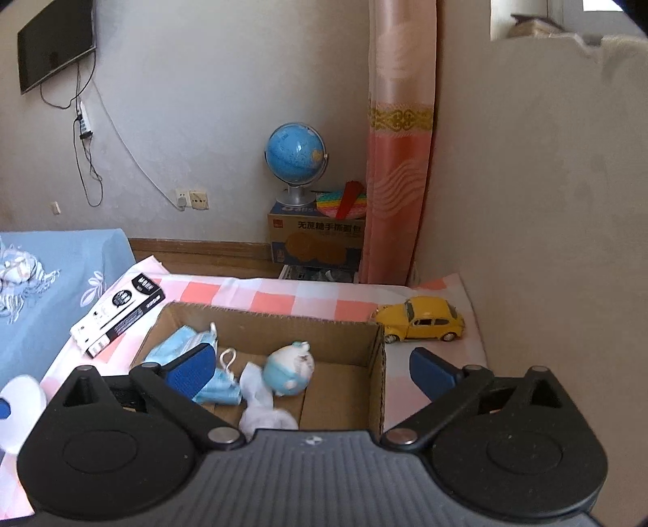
1. With zero at the image's left edge, would a horizontal ruler reading at the yellow toy car exceed one at the globe?
Options: yes | no
yes
2. Which side edge of the image does the yellow toy car manage to be nearer to than the globe, left or right?
Options: right | left
right
3. Suppose a depth sensor's output is colored so far things are bright and near things are dark. Which of the yellow toy car or the globe shows up brighter?
Options: the yellow toy car | the globe
the globe
4. If this were one lens of a stereo pair, which would show the larger disparity between left and right images: the globe or the yellow toy car?
Options: the yellow toy car | the globe
the yellow toy car
